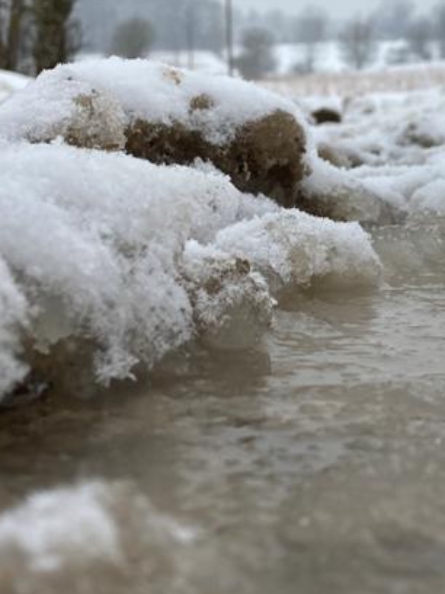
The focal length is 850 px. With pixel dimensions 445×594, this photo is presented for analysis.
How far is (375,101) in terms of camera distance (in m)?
10.0

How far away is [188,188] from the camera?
1.57 metres

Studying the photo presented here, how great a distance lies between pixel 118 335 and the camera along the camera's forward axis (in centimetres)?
132

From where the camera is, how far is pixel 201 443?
1.14 m

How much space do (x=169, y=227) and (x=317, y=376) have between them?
13.9 inches

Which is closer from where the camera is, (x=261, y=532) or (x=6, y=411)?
(x=261, y=532)

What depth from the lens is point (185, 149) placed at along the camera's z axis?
254cm

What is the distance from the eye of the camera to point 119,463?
108cm

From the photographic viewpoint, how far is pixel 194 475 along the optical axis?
1.05 m

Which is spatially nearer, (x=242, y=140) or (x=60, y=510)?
(x=60, y=510)

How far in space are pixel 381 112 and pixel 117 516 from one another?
7939mm

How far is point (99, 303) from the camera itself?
127 centimetres

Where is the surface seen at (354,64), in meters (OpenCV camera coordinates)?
(11.76, -20.71, 73.04)

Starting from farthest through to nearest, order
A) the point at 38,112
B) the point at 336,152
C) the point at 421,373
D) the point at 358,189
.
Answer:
the point at 336,152 → the point at 358,189 → the point at 38,112 → the point at 421,373

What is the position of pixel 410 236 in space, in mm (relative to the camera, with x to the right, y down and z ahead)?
(608, -196, 2700)

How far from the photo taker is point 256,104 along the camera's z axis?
2580 mm

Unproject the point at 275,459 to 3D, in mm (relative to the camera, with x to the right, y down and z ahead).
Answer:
(68, 198, 1103)

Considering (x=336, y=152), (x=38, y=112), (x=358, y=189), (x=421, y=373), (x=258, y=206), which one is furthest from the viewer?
(x=336, y=152)

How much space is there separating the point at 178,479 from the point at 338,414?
31cm

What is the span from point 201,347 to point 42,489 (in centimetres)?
52

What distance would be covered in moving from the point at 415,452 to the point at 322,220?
1060 millimetres

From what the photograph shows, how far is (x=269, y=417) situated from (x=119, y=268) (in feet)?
1.06

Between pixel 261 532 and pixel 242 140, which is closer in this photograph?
pixel 261 532
